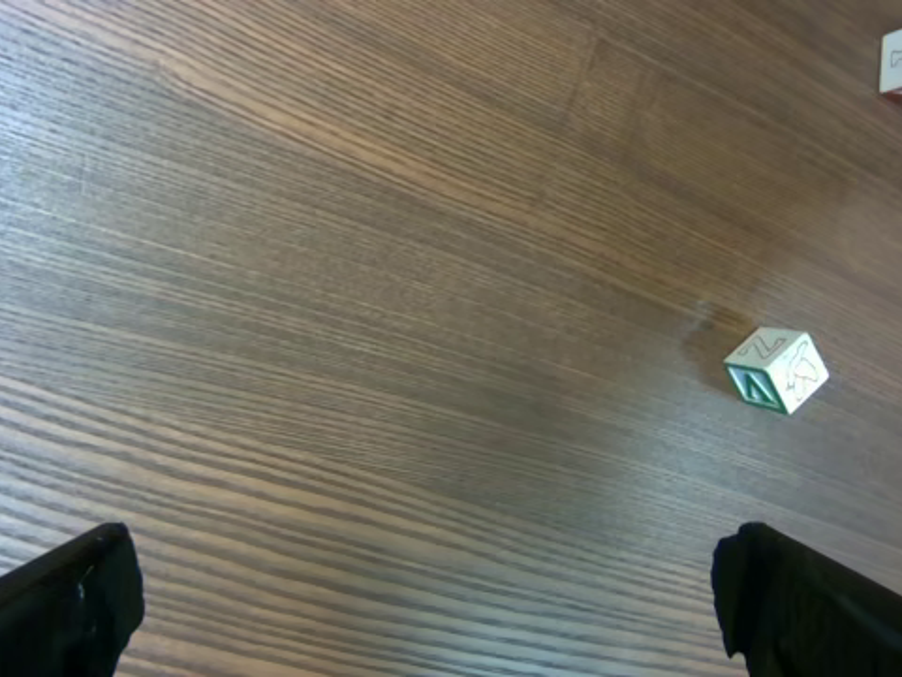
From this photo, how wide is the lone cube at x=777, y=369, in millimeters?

Roughly 45 millimeters.

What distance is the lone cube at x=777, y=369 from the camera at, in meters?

Roughly 0.289 meters.

